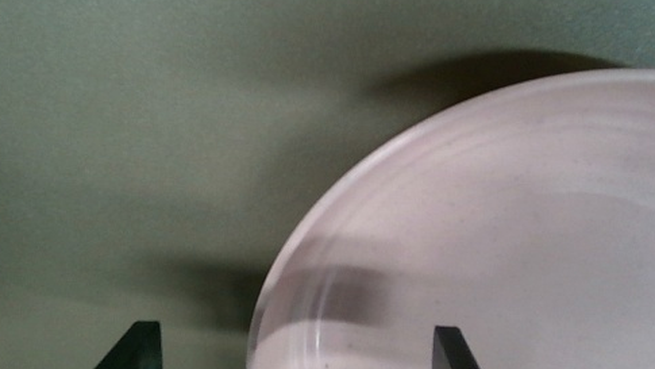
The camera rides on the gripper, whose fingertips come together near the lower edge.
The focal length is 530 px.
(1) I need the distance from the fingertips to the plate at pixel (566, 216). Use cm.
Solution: Distance is 9.4 centimeters.
